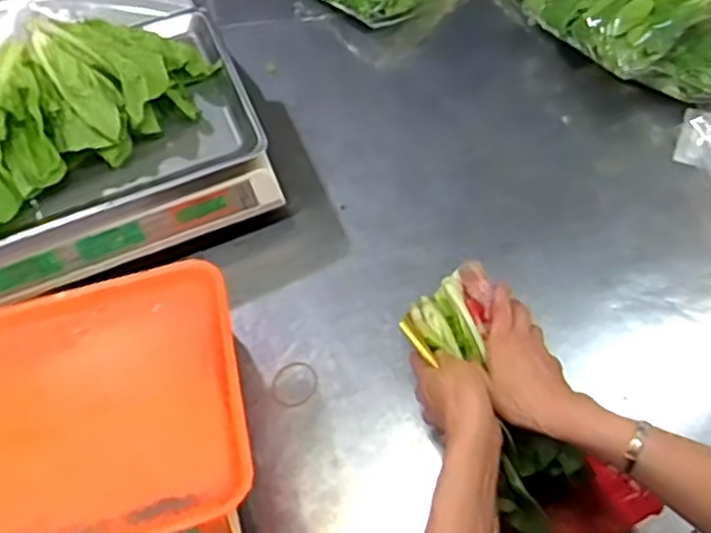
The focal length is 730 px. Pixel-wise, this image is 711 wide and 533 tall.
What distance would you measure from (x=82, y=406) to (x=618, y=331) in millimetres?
499

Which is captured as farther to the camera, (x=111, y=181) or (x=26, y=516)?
(x=111, y=181)

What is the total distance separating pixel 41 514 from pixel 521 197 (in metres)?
0.54

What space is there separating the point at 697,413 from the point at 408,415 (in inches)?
11.16

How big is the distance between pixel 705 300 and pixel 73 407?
2.021ft

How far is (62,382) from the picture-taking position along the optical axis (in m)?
0.69

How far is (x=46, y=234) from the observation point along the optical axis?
0.78 metres

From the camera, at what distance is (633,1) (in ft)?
2.66

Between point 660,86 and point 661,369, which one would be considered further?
point 660,86

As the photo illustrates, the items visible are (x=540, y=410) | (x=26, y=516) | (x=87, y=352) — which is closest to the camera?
(x=540, y=410)

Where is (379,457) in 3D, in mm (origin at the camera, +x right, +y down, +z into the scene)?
(27, 183, 724)

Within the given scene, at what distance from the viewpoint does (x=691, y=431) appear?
67.3cm

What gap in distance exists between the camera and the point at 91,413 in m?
0.68

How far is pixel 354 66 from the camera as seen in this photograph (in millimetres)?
1005

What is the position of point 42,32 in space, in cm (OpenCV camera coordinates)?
(-32.9, -25.4, 85.2)

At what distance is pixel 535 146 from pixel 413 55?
0.23m

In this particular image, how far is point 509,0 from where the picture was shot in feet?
3.36

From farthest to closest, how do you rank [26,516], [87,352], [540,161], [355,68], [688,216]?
[355,68] > [540,161] > [688,216] > [87,352] > [26,516]

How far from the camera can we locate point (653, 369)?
0.71 metres

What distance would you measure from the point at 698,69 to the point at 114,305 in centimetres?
68.5

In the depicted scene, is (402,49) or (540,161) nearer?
(540,161)

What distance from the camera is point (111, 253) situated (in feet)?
2.64

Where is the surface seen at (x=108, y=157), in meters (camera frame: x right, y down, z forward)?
(-0.242, -0.112, 0.794)
